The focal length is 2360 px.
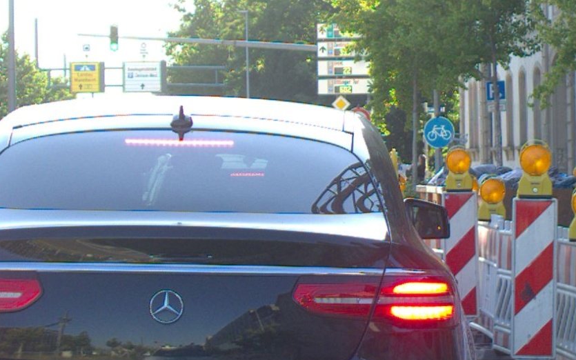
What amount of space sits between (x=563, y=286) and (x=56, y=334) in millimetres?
8622

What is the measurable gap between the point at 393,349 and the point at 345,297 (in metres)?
0.21

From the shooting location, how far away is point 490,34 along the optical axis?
42.9 meters

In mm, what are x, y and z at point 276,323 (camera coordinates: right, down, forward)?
(-33, 425, 7016)

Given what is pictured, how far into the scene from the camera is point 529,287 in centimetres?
1747

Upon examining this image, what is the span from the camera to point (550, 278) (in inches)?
603

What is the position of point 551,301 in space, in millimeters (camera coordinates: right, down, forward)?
(1719, 787, 15404)

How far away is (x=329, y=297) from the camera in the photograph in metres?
7.13

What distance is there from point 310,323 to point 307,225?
0.38 metres

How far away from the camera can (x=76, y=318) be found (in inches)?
276

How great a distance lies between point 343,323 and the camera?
7.04 m

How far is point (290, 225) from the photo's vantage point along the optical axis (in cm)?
728

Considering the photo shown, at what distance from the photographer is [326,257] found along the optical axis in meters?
7.05

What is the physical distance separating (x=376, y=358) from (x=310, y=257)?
0.36 m

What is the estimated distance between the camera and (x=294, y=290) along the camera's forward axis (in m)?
6.98

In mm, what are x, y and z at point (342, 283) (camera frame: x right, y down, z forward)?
(164, 307, 7084)
